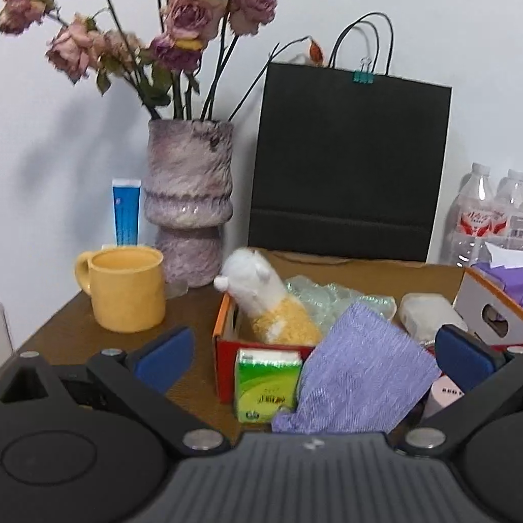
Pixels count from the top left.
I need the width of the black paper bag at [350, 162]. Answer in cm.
About 25.6 cm.
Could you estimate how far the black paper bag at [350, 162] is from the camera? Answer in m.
About 0.498 m.
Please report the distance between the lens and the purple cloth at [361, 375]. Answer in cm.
About 27.2 cm.
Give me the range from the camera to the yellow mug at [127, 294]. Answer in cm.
About 38.2 cm.
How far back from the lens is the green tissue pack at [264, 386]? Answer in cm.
About 27.6 cm.
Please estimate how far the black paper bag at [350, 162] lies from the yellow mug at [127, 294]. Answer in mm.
About 324 mm.
